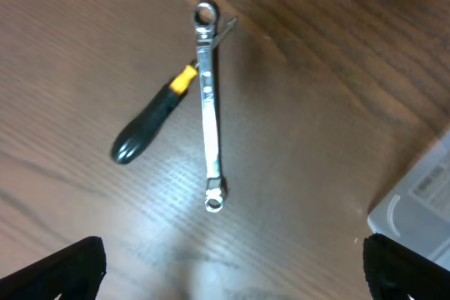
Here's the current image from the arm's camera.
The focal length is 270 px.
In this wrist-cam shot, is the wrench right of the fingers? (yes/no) No.
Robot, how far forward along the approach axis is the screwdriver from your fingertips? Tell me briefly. 0.132 meters or so.
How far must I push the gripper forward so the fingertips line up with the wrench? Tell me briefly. Around 0.162 meters forward.
